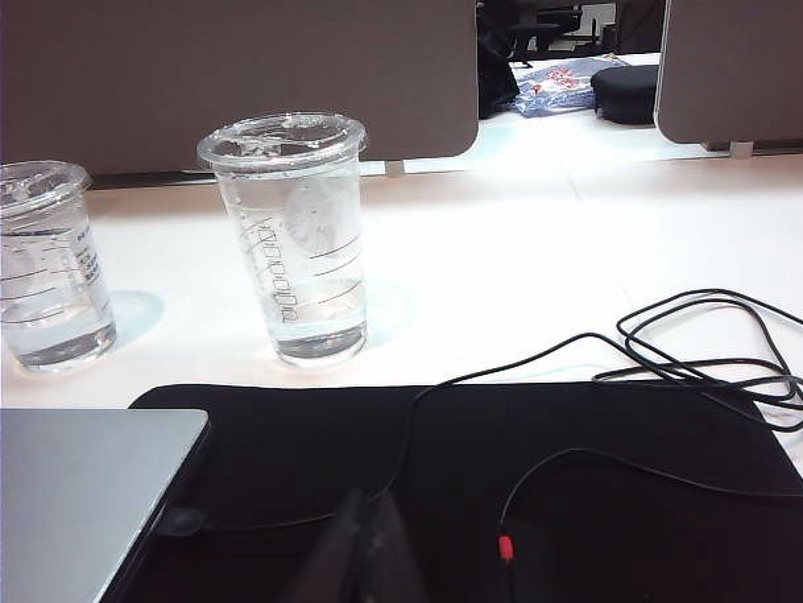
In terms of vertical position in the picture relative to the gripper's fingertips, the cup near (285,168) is further up.
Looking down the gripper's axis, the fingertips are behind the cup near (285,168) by 240 mm.
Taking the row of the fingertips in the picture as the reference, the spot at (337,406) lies above it.
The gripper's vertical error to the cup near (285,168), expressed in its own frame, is 32 mm down.
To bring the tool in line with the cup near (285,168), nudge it left.
